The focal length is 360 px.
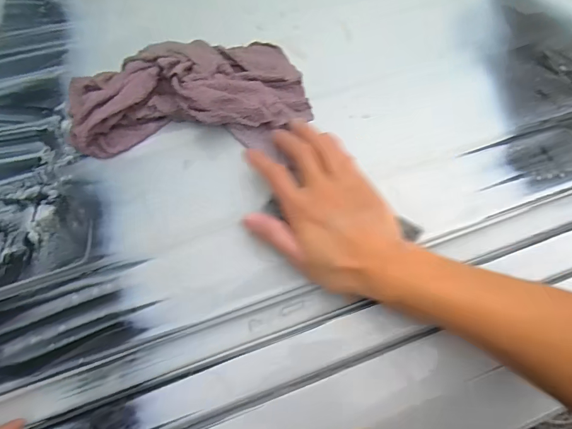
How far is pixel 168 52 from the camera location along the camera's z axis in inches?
13.86

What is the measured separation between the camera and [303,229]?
29.4cm

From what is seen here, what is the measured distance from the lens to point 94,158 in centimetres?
36.4

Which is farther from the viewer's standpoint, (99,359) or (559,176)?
(559,176)

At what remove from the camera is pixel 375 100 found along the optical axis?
1.256 ft

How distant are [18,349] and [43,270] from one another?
2.51 inches

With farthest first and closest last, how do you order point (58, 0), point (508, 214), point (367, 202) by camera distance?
point (58, 0) → point (508, 214) → point (367, 202)

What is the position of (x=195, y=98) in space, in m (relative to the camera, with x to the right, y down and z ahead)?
(-0.081, -0.105, 0.335)

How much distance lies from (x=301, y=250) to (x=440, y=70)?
0.857 feet

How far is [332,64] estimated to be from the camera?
0.403 metres

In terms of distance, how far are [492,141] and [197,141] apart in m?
0.298

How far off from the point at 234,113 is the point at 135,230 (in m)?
0.141

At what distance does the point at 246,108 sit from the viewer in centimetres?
35.6

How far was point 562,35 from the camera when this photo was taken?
0.412 metres

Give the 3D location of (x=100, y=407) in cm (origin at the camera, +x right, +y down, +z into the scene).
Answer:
(-13.9, 14.7, 28.7)

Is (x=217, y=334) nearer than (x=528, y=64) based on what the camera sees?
Yes

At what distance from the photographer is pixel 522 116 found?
36.7 cm

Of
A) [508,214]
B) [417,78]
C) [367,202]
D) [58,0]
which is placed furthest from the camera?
[58,0]

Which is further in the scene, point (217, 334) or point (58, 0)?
point (58, 0)

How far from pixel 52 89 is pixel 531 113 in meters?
0.507

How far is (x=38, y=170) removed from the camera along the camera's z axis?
362mm

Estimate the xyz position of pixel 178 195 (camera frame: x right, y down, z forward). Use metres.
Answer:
(-0.100, -0.017, 0.350)

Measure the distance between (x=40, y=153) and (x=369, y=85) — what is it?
1.111 feet
